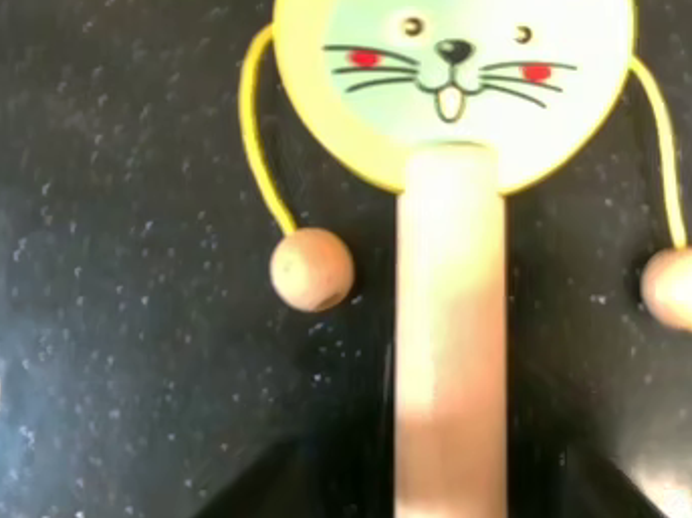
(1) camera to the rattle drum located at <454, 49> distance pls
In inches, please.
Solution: Around 3.2 inches.
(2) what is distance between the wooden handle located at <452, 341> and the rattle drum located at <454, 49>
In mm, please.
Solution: Around 36 millimetres, point to point.
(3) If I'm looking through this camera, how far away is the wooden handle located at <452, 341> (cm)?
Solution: That's 8.2 centimetres.
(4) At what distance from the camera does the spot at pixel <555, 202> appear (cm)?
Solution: Looks like 9.9 centimetres.
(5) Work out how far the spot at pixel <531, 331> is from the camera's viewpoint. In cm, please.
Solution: That's 9.9 centimetres.
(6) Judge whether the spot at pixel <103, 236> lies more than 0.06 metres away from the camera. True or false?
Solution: true
